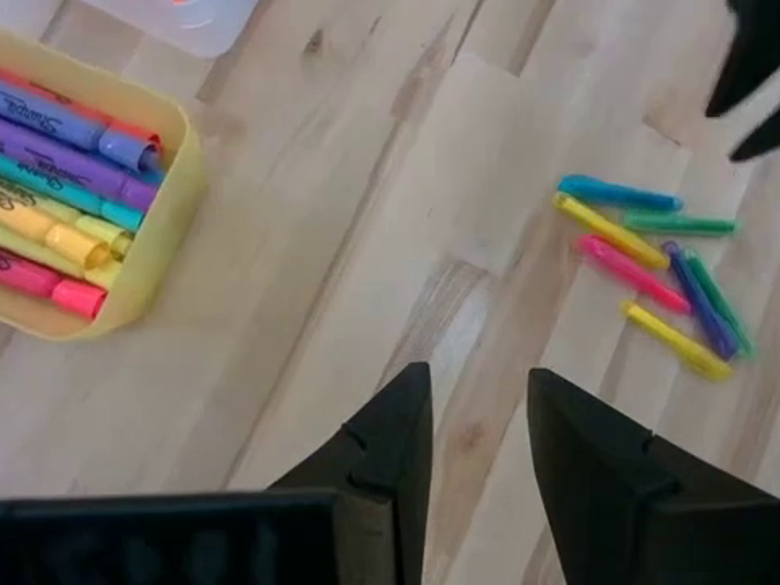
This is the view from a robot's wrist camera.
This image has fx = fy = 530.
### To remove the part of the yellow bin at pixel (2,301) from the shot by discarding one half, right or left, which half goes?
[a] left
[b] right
[a]

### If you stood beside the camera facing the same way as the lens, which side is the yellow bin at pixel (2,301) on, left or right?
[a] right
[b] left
[b]

